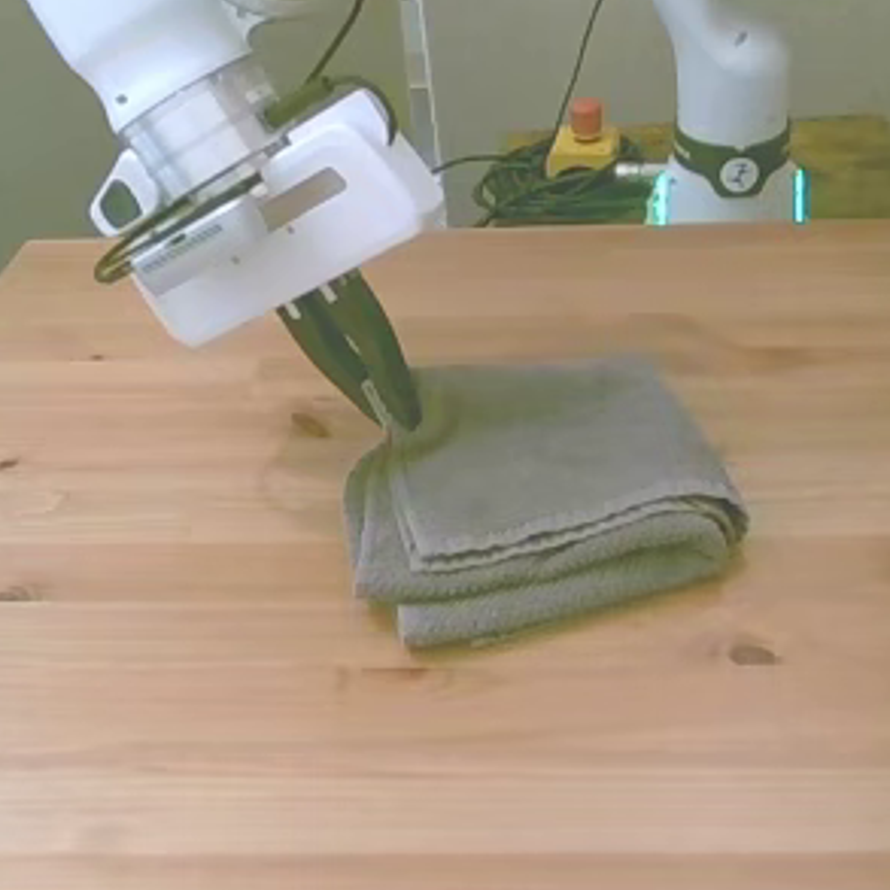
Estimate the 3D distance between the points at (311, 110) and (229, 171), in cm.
5.6
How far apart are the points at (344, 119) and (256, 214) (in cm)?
8.4
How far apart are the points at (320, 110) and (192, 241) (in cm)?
12.0
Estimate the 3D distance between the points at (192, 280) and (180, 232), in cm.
3.1
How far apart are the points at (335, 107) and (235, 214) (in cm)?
9.1
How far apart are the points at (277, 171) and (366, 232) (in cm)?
5.8
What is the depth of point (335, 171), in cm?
62.5
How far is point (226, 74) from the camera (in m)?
0.626
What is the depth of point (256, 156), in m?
0.638
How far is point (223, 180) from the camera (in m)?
0.640
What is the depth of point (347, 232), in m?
0.640
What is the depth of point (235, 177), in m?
0.641
